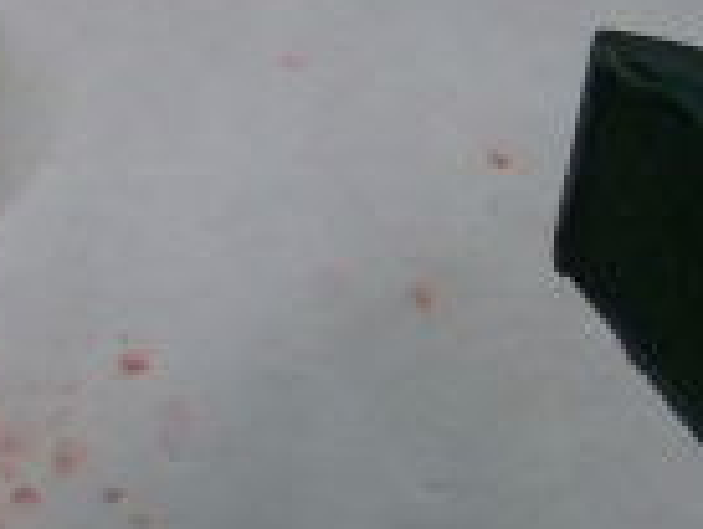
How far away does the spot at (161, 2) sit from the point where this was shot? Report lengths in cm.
21.5 centimetres
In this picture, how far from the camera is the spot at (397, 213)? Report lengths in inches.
7.4 inches
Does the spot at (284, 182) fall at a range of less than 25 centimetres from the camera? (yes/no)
yes
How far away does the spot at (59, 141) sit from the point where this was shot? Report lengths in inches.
7.8 inches
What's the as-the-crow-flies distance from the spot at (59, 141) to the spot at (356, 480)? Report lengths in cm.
8.1 centimetres
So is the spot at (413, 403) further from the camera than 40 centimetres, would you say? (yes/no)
no
